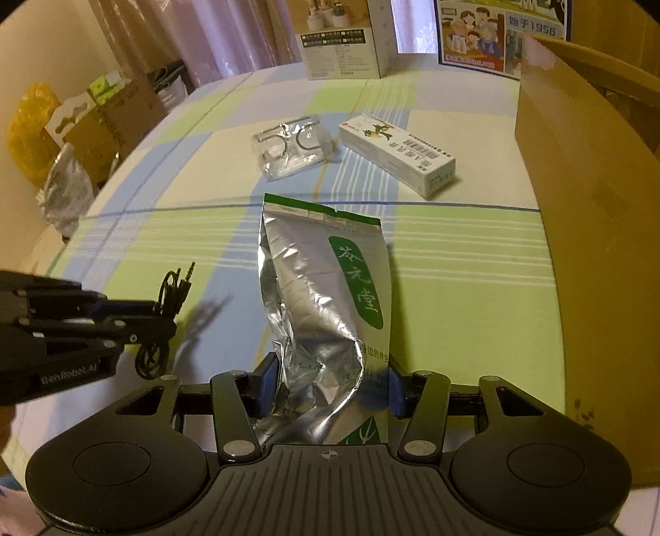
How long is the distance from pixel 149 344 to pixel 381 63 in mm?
494

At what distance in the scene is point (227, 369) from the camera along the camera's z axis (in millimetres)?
200

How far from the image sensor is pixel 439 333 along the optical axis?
184 millimetres

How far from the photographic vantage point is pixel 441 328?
185 mm

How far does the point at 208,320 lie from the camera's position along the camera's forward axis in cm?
22.7

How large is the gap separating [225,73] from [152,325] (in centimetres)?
157.1

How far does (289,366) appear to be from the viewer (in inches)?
4.47

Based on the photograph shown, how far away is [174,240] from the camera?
29.1 centimetres

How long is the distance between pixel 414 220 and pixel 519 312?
11.0 cm

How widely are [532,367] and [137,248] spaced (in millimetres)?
384

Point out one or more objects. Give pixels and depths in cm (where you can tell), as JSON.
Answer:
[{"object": "cable", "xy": [173, 289]}, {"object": "brown cardboard box", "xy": [594, 206]}, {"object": "crumpled silver foil pouch", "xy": [326, 289], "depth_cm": 12.3}]

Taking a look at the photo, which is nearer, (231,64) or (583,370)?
(583,370)

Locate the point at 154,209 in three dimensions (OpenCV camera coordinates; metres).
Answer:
(-0.218, -0.097, 0.335)

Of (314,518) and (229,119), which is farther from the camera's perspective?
(229,119)

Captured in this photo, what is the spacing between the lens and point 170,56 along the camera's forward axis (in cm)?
114.5

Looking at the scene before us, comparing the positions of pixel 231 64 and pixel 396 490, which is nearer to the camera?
pixel 396 490

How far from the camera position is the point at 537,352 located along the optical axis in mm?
159

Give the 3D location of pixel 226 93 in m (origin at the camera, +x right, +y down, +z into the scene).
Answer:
(-0.208, -0.390, 0.514)
